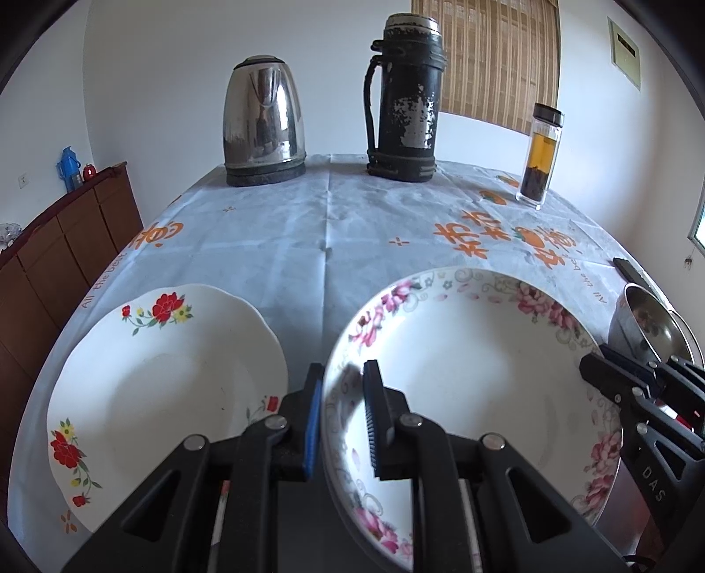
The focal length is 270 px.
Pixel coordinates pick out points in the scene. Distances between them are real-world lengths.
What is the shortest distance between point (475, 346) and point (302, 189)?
0.351 m

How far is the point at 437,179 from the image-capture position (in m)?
0.467

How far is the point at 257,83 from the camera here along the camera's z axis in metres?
0.313

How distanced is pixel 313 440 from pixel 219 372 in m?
0.104

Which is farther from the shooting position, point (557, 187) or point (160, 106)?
point (557, 187)

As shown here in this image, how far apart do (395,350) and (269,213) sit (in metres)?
0.265

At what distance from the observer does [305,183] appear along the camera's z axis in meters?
0.424

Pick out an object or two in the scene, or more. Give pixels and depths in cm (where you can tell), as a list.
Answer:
- tea bottle (539, 159): 36.5 cm
- steel kettle (264, 132): 38.3 cm
- brown sideboard (66, 256)
- steel bowl (647, 322)
- black thermos (405, 102): 34.9 cm

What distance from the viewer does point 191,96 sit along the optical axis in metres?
1.189

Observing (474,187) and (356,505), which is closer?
(356,505)

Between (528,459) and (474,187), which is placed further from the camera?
(474,187)

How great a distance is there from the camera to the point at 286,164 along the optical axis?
0.428 meters

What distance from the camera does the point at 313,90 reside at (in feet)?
4.134

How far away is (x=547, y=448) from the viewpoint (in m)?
0.105

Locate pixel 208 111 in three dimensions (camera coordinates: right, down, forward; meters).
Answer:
(-0.906, -1.262, 1.292)

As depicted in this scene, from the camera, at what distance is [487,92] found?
1.205 metres

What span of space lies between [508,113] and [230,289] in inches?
82.02

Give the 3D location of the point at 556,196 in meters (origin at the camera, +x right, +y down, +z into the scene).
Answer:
(0.590, -0.291, 0.535)
